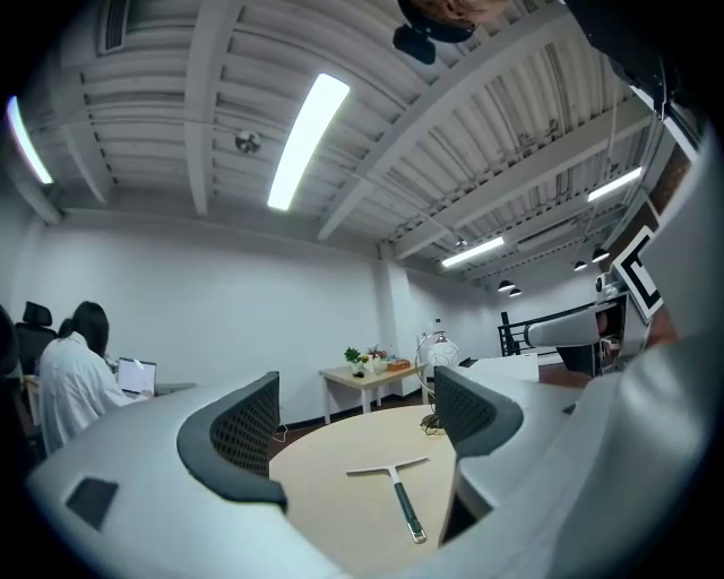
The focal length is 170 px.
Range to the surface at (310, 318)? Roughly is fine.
241 centimetres.
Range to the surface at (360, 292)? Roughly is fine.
308 centimetres.
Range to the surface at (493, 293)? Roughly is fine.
580 centimetres.
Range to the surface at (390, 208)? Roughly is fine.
262 centimetres.
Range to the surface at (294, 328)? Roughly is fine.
223 centimetres.
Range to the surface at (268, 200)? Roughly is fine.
132 centimetres.
